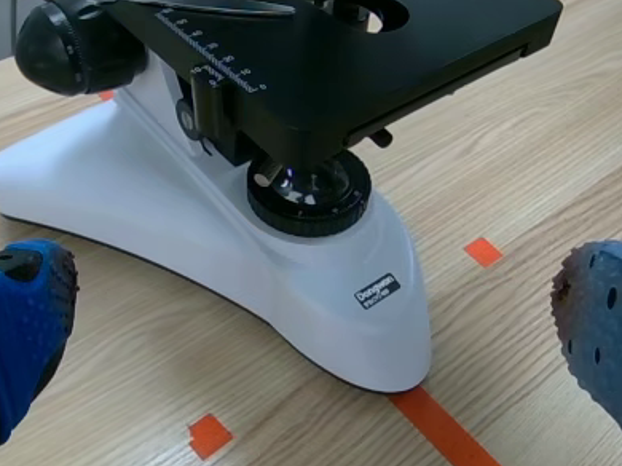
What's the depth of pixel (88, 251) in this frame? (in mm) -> 392 mm.
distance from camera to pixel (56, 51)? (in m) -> 0.292 m.
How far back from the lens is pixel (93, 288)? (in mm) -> 373 mm.
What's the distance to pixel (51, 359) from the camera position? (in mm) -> 104 mm.
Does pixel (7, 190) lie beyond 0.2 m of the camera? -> Yes.
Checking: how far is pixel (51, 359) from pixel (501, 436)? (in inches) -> 11.2 in.
